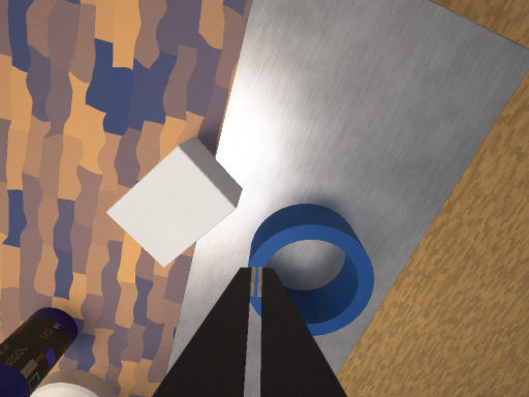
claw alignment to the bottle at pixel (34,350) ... left 192 mm; down 113 mm
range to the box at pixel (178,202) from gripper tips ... 87 mm
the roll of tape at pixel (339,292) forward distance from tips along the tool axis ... 93 mm
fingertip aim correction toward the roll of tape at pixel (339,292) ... right 70 mm; down 68 mm
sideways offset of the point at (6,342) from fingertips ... left 216 mm
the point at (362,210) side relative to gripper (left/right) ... right
